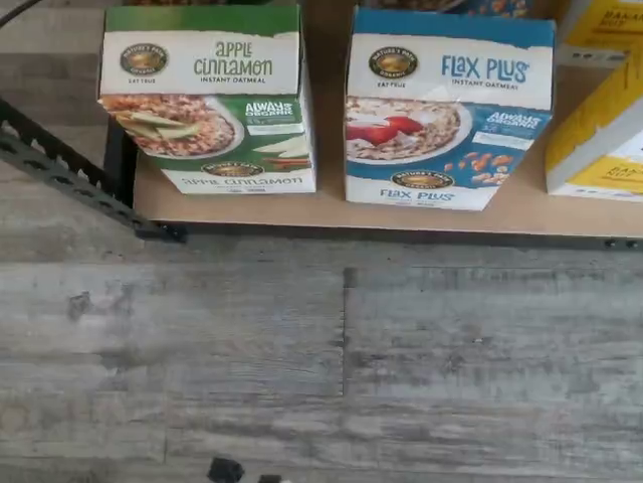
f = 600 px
| camera range to the spot at pixel <295, 16> | 0.379 meters |
| distance camera to the spot at pixel <21, 265> | 0.652 meters |
| the spot at pixel <310, 433> depth estimate | 0.610 meters |
| the spot at pixel <425, 375> camera distance | 0.612 meters |
| the spot at pixel <4, 41> z-depth | 0.693 meters |
